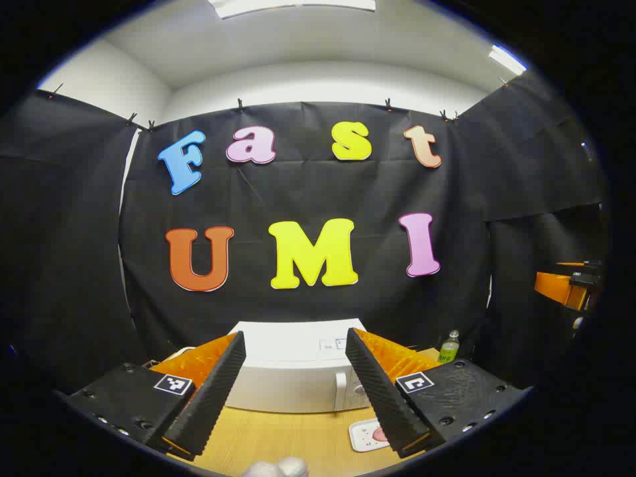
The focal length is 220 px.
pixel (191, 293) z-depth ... 0.704 m.
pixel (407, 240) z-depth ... 0.795 m.
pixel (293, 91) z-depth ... 0.856 m.
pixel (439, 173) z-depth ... 0.848 m.
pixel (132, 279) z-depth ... 0.639 m.
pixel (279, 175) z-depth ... 0.806 m.
